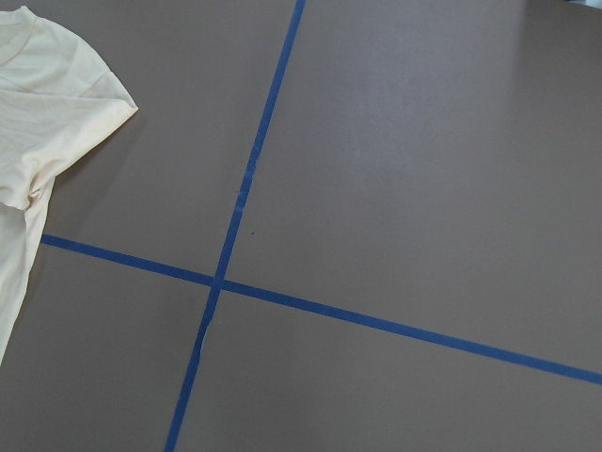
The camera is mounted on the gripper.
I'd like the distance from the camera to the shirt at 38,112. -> approx. 18.6 inches
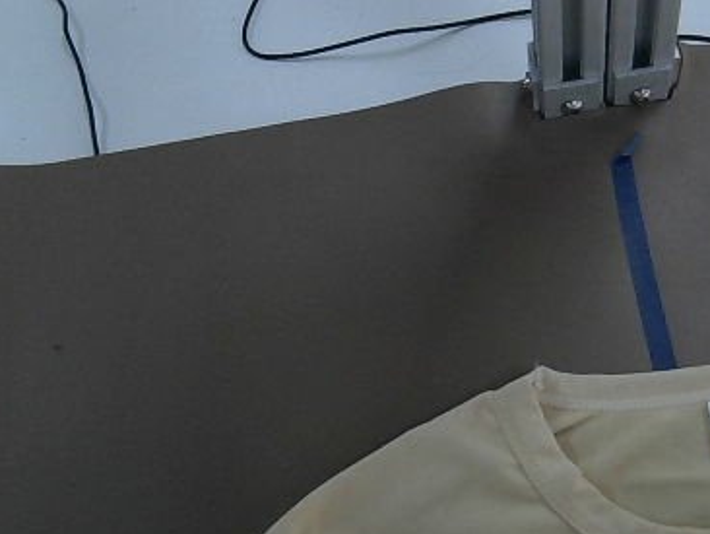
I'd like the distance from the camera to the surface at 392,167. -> approx. 17.7 inches
